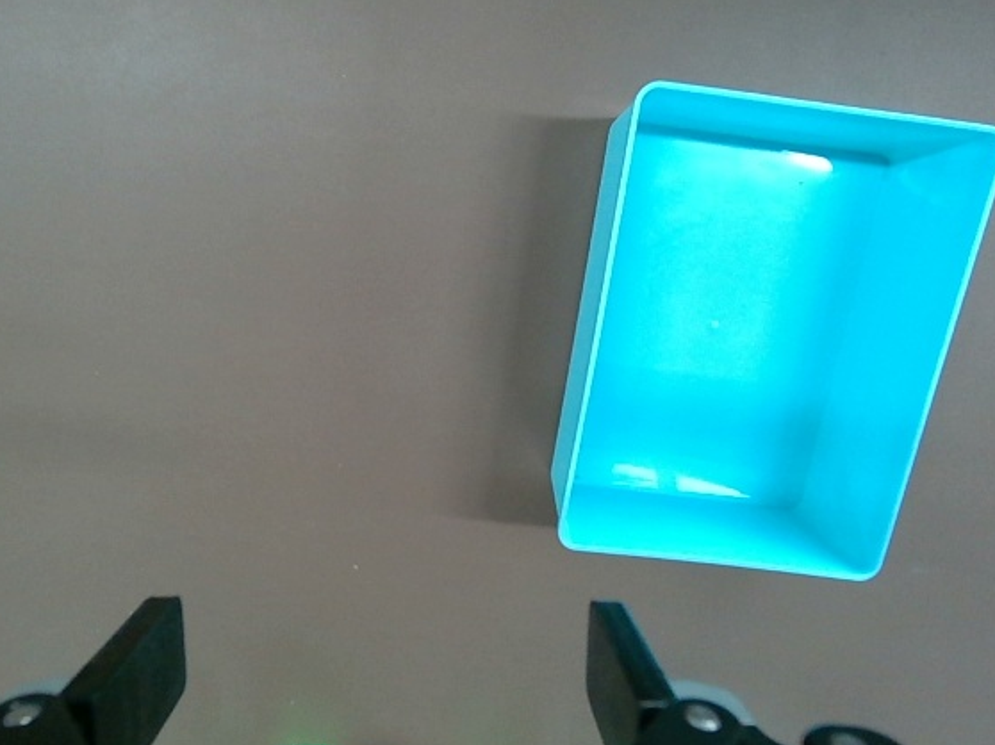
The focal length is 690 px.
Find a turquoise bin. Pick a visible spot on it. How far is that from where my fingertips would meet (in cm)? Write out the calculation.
Where the fingertips would meet: pixel (392, 617), depth ≈ 16.4 cm
Turquoise bin: pixel (783, 252), depth ≈ 54.3 cm
Ahead = object depth − fingertip depth = 54.3 − 16.4 = 37.9 cm
Right of the fingertips ≈ 28.5 cm
Down from the fingertips ≈ -15.0 cm
Straight-line distance = √(ahead² + right² + down²) = √(37.9² + 28.5² + (-15.0)²) = 49.7 cm
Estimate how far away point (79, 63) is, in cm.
51.6
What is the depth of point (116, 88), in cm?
52.0
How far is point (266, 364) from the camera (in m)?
0.57
